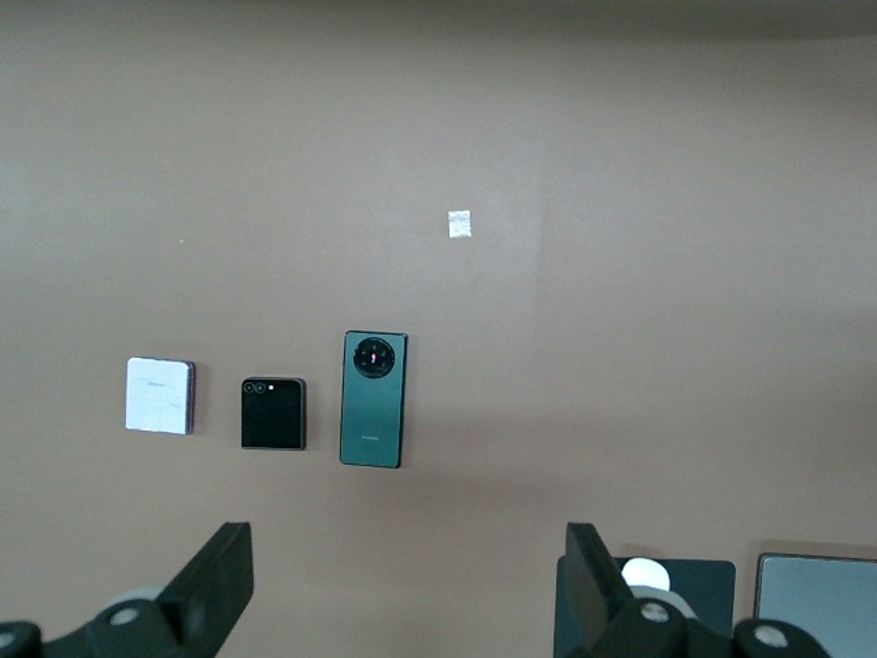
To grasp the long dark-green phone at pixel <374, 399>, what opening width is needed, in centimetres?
7.2 centimetres.

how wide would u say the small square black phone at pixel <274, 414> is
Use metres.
0.076 metres.

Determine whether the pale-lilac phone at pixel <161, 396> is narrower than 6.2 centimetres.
No.

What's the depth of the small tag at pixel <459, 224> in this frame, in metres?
0.601 metres.

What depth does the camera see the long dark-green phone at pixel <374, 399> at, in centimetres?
61.3 centimetres.

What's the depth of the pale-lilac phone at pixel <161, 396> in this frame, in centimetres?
61.2 centimetres.

